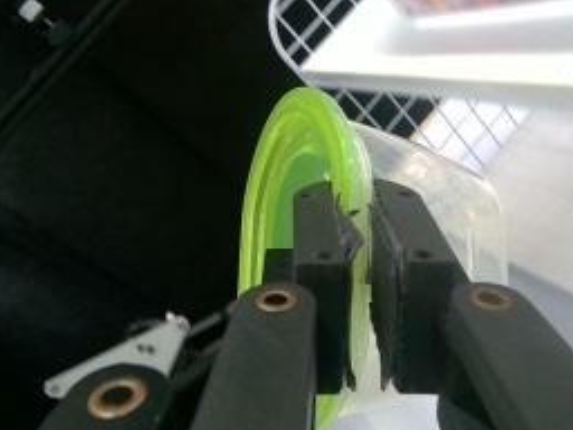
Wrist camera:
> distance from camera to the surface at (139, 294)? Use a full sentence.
Relative to the camera, the surface at (139, 294) sits at a depth of 130.9 centimeters.
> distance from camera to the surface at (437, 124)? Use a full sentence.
Relative to the camera, the surface at (437, 124) sits at a depth of 54.2 centimeters.
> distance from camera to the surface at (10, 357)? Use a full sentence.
Relative to the camera, the surface at (10, 357) sits at a depth of 125.8 centimeters.
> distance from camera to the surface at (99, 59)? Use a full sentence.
Relative to the camera, the surface at (99, 59) sits at a depth of 114.0 centimeters.
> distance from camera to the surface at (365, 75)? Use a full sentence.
Relative to the camera, the surface at (365, 75) sits at a depth of 25.9 centimeters.
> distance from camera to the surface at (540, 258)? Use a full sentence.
Relative to the camera, the surface at (540, 258) sits at a depth of 33.0 centimeters.
